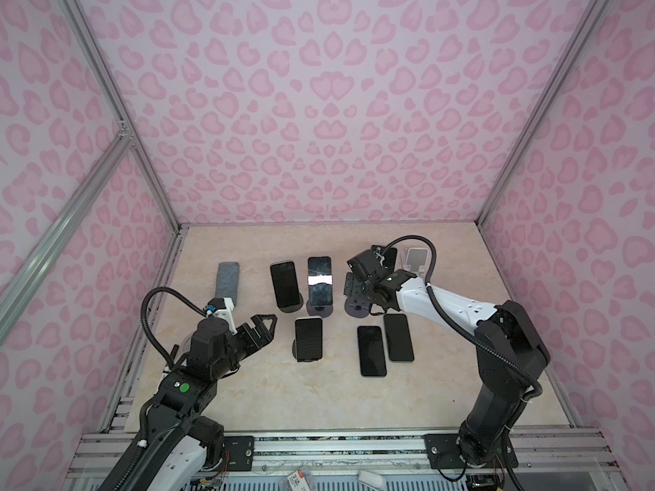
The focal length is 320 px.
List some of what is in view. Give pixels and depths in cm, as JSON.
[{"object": "green-edged black phone", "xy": [396, 325], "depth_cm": 94.8}, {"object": "black left rear stand", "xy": [292, 308], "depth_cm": 100.2}, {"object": "black front phone stand", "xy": [298, 360], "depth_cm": 86.1}, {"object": "phone on left rear stand", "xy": [284, 276], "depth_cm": 91.3}, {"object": "purple-edged phone with glare", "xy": [320, 279], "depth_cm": 94.4}, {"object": "aluminium base rail", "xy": [543, 451], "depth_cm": 76.4}]
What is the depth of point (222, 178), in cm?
110.2
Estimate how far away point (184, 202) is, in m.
1.18
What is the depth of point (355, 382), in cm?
85.5
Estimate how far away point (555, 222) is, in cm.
91.9
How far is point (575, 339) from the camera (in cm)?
85.2
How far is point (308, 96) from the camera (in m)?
0.91
